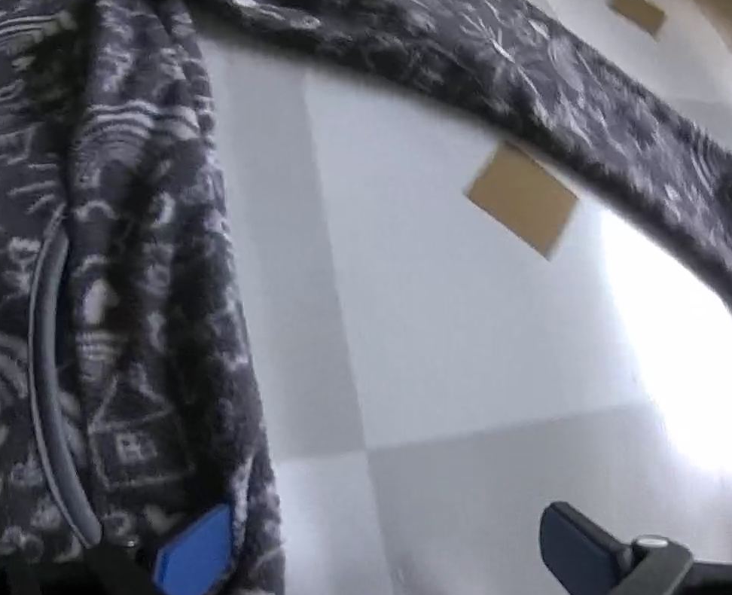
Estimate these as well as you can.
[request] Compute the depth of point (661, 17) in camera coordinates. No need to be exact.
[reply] 0.35 m
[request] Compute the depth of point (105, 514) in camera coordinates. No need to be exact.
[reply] 0.14 m
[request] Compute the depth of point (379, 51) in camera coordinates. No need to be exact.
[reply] 0.24 m
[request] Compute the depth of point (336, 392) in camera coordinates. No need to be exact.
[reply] 0.18 m
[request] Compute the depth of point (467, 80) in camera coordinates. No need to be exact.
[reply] 0.24 m
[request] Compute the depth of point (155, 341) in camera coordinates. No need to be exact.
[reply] 0.16 m
